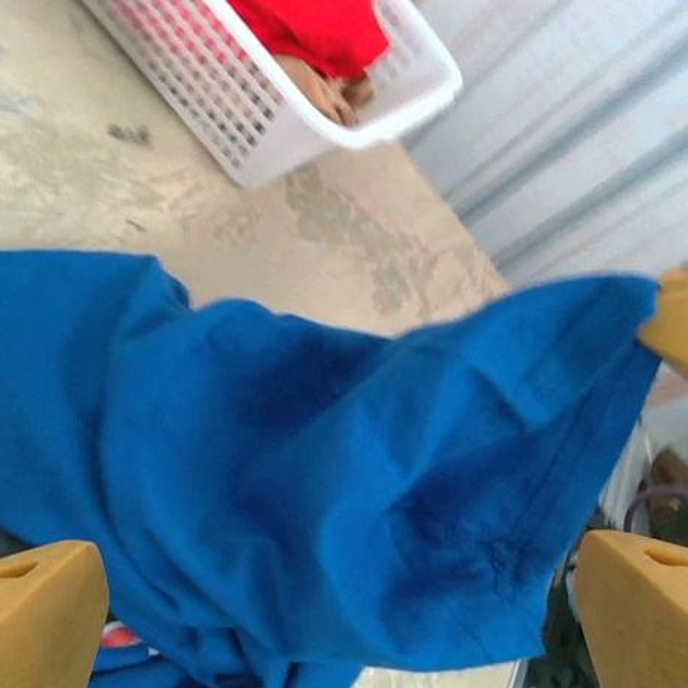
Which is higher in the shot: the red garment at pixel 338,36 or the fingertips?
The red garment at pixel 338,36.
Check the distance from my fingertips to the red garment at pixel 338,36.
0.441 m.
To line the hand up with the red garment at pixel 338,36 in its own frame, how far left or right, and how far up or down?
0.002 m to the right / 0.096 m up.
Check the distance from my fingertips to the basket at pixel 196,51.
0.347 m.
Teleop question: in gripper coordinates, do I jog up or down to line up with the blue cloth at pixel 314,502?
Down.
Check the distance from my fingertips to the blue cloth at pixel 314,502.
0.086 m.
